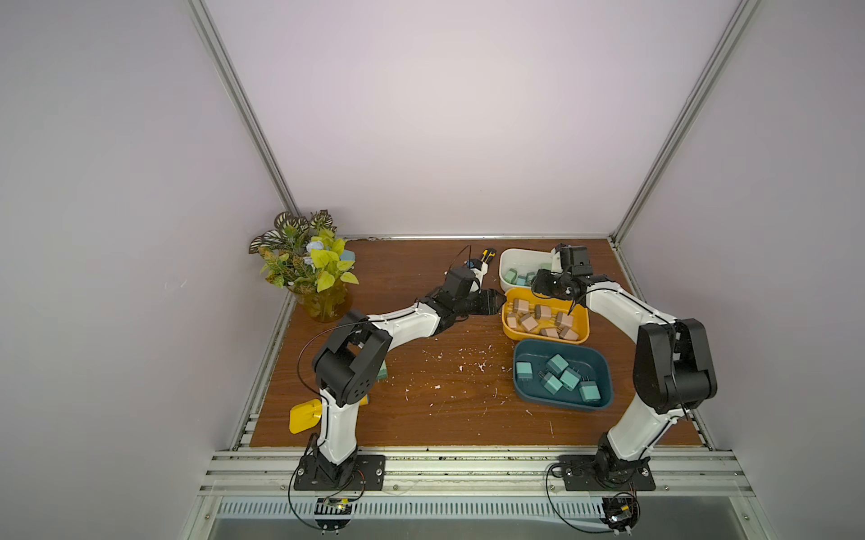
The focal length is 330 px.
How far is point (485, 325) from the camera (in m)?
0.994
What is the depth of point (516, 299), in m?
1.026
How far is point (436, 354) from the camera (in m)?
0.939
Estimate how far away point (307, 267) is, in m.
0.895
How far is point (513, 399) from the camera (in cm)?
85.2
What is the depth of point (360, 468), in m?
0.751
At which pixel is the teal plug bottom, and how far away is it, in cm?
(552, 384), 83.7 cm
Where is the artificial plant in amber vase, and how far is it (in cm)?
(311, 263), 82.1 cm
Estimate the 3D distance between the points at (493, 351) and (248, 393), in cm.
70.5
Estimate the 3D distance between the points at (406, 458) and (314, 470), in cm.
21.1
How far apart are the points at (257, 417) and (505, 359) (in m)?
0.676
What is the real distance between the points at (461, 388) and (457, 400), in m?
0.035
